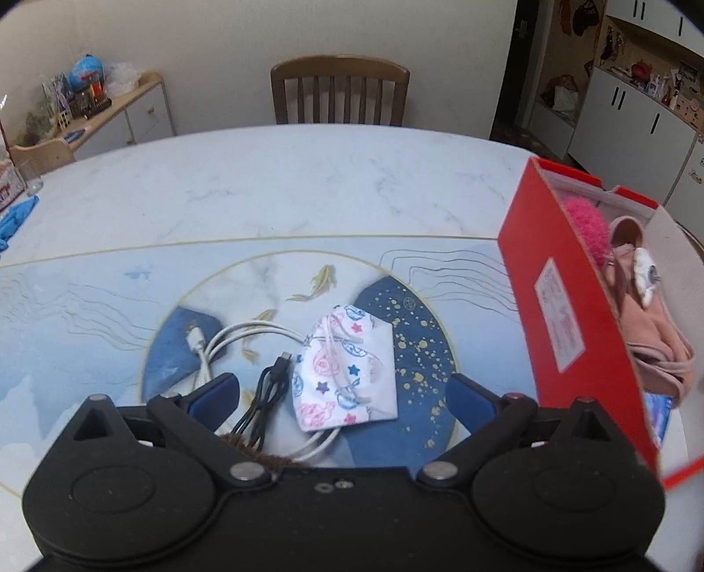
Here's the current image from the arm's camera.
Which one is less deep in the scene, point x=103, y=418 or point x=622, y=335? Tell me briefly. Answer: Should be point x=103, y=418.
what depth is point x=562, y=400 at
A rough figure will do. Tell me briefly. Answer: 180 millimetres or so.
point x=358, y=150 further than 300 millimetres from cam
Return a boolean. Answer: true
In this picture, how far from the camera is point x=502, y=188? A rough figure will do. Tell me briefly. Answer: 401 millimetres.
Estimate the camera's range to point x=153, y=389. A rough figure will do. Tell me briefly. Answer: Around 212 millimetres.
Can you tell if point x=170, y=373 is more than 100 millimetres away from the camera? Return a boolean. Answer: true
